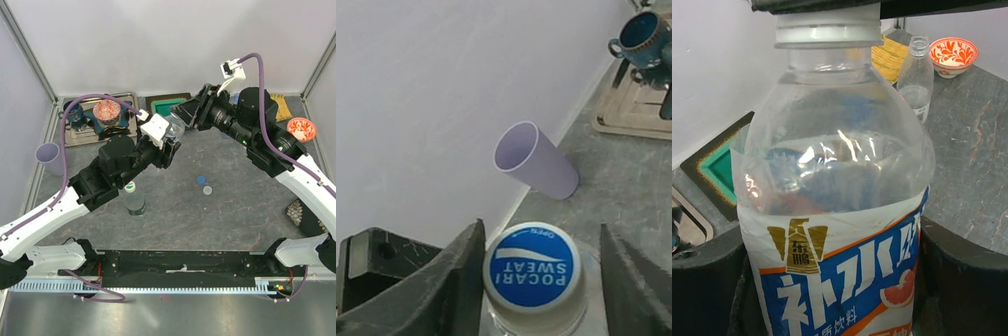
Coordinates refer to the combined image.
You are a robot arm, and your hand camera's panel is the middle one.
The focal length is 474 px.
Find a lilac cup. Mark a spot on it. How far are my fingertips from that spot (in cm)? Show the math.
Where the fingertips would meet: at (544, 235), depth: about 14.9 cm
Lilac cup: at (537, 162), depth: about 69.1 cm
Ahead = object depth - fingertip depth = 69.1 - 14.9 = 54.2 cm
Right of the fingertips: about -1.7 cm
Down from the fingertips: about -3.0 cm
Distance = sqrt(ahead^2 + right^2 + down^2) = sqrt(54.2^2 + (-1.7)^2 + (-3.0)^2) = 54.3 cm
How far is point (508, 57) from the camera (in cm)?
81.6
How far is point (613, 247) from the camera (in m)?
0.12
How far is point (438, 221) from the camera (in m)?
0.83
